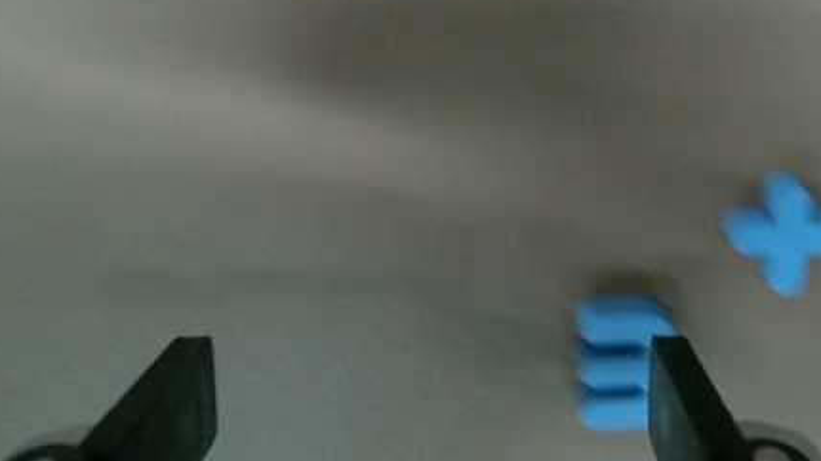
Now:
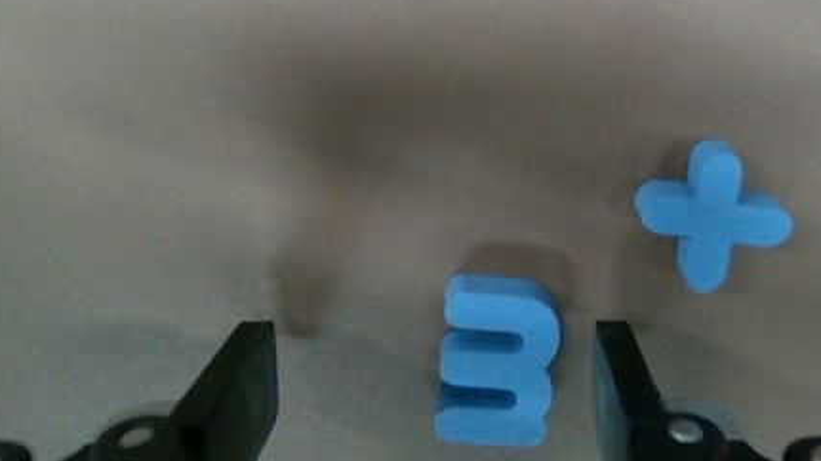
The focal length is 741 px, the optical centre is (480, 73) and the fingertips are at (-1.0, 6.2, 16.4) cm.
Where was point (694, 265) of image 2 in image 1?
[776, 273]
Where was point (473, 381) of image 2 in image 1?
[609, 382]
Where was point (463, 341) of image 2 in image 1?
[597, 353]
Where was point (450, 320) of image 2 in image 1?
[583, 336]
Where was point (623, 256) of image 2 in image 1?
[716, 268]
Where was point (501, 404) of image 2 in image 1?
[634, 399]
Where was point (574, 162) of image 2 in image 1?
[671, 201]
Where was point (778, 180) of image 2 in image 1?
out of view
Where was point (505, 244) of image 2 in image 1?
[619, 270]
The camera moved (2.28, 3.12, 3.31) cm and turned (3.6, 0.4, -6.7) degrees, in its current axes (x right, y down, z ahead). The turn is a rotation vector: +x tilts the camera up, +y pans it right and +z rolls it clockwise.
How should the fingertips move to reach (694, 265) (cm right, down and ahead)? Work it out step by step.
In image 1: (776, 273)
Lens distortion: small
With the camera's turn undone = (776, 273) rotated by (-3.6, -0.4, 6.7) degrees = (748, 357)
Disparity in y = 357 - 265 = 92 px
Pixels from centre = 357 - 73 = 284 px
Depth = (focal length × move down - pixels from centre × move ahead) / disparity = (741 × 3.12 - 284 × 3.31) / 92 = (2311.92 - 940.04) / 92 = 1371.88 / 92 = 14.9 cm
Right of the camera = (x - centre x) × depth / focal length = (694 - 480) × 14.9 / 741 = 4.3 cm
Down from the camera = (y - centre y) × depth / focal length = (265 - 73) × 14.9 / 741 = 3.9 cm
From the fingertips = (right, down, depth) - fingertips = (4.3, 3.9, 14.9) - (-1.0, 6.2, 16.4) = (5.3, -2.3, -1.5) cm
Between the fingers? no
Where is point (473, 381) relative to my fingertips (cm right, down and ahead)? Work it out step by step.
In image 1: (609, 382)
Lens distortion: small
With the camera's turn undone = (609, 382) rotated by (-3.6, -0.4, 6.7) degrees = (567, 451)
Disparity in x = 567 - 473 = 94 px
Pixels from centre = 567 - 480 = 87 px
Depth = (focal length × move right - pixels from centre × move ahead) / disparity = (741 × 2.28 - 87 × 3.31) / 94 = (1689.48 - 287.97) / 94 = 1401.51 / 94 = 14.9 cm
Right of the camera = (x - centre x) × depth / focal length = (473 - 480) × 14.9 / 741 = -0.1 cm
Down from the camera = (y - centre y) × depth / focal length = (381 - 73) × 14.9 / 741 = 6.2 cm
From the fingertips = (right, down, depth) - fingertips = (-0.1, 6.2, 14.9) - (-1.0, 6.2, 16.4) = (0.9, 0.0, -1.5) cm
Between the fingers? yes
